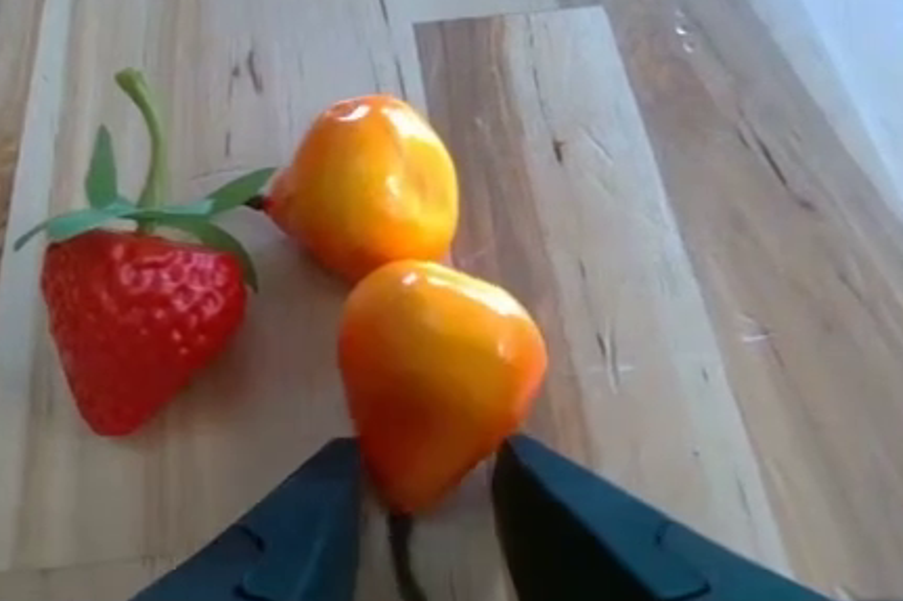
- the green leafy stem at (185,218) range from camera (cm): 10.6
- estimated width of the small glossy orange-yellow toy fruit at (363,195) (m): 0.029
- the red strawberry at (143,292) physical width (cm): 2.9
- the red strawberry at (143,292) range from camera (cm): 9.8
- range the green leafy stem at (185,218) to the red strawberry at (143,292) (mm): 15
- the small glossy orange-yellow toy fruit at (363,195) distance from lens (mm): 100
